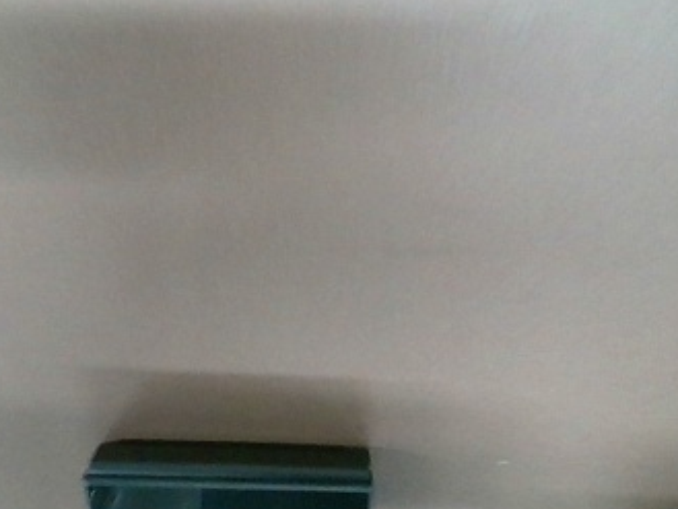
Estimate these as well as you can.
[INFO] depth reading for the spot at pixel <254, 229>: 189 mm.
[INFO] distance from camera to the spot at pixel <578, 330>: 198 mm.
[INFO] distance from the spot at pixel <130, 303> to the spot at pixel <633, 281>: 121 mm.
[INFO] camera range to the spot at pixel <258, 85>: 179 mm.
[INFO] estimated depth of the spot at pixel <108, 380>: 201 mm.
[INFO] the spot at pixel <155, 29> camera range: 175 mm.
